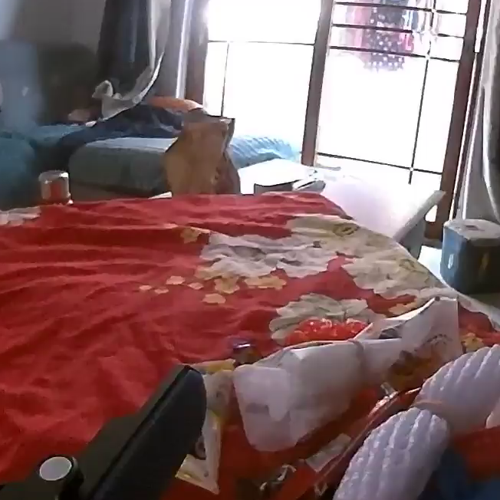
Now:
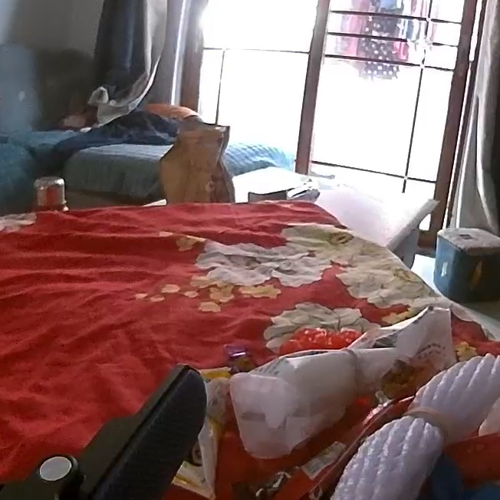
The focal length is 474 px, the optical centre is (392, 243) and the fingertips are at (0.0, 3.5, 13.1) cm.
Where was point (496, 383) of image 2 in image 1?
out of view
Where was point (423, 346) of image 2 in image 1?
[429, 337]
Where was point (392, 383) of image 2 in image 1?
[398, 374]
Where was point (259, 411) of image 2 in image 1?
[262, 404]
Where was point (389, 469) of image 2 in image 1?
[395, 463]
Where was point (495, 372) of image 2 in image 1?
out of view
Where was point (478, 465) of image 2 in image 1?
[485, 458]
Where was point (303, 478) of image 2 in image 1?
[307, 471]
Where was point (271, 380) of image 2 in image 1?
[275, 372]
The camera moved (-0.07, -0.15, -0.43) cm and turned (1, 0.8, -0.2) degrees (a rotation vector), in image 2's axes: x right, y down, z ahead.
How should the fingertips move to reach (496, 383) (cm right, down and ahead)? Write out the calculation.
Match in image 1: out of view, so can't triangulate
Estimated depth: about 26.4 cm
Right of the camera: about 6.1 cm
Down from the camera: about 8.2 cm
From the fingertips = (right, down, depth) - fingertips = (6.1, 8.2, 26.4) - (0.0, 3.5, 13.1) = (6.1, 4.7, 13.3) cm
Would closing now pinch that exact spot? no
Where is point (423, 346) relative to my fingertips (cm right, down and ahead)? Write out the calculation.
Match in image 1: (429, 337)
Lens distortion: small
Without the rotation = (429, 337) rotated by (-1, -0.8, 0.2) degrees = (422, 346)
Parallax in x = 422 - 423 = -1 px, too small to triangulate
Estimated depth: about 31.2 cm
Right of the camera = (x - centre x) * depth / focal length = (423 - 392) * 31.2 / 474 = 2.0 cm
Down from the camera = (y - centre y) * depth / focal length = (346 - 243) * 31.2 / 474 = 6.8 cm
From the fingertips = (right, down, depth) - fingertips = (2.0, 6.8, 31.2) - (0.0, 3.5, 13.1) = (2.0, 3.3, 18.1) cm
Would closing now pinch that exact spot? no
